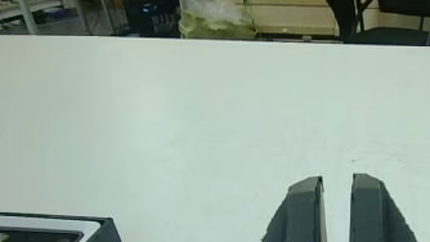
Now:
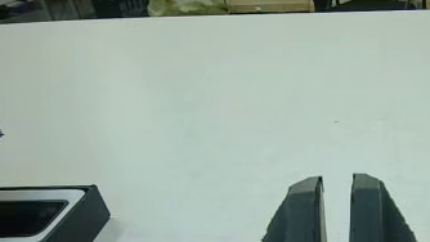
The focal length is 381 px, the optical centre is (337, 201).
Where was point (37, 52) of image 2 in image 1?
[69, 66]
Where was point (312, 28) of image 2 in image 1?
[337, 57]
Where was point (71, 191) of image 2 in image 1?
[87, 222]
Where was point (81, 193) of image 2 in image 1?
[97, 226]
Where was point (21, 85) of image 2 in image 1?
[49, 100]
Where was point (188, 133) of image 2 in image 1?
[207, 162]
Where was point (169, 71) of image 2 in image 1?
[194, 95]
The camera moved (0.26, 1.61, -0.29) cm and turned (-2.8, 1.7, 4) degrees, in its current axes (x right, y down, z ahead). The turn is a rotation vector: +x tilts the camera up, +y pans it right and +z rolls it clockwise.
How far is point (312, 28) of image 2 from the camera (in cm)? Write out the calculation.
Same point in image 1: (337, 57)
Lens distortion: small
Without the rotation = (337, 57) rotated by (2.8, -1.7, -4) degrees = (315, 36)
Parallax in y = 36 - 28 = 8 px, too small to triangulate
Estimated depth ≈ 54.9 cm
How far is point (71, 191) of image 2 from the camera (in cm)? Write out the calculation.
Same point in image 1: (87, 222)
Lens distortion: small
Without the rotation = (87, 222) rotated by (2.8, -1.7, -4) degrees = (73, 222)
Parallax in y = 222 - 191 = 31 px
Pixels from centre = 222 - 201 = 21 px
Depth = (focal length · move down - pixels from centre · move ahead) / parallax = (381 · 1.61 - 21 · (-0.29)) / 31 = (613.41 - (-6.09)) / 31 = 619.5 / 31 = 20.0 cm
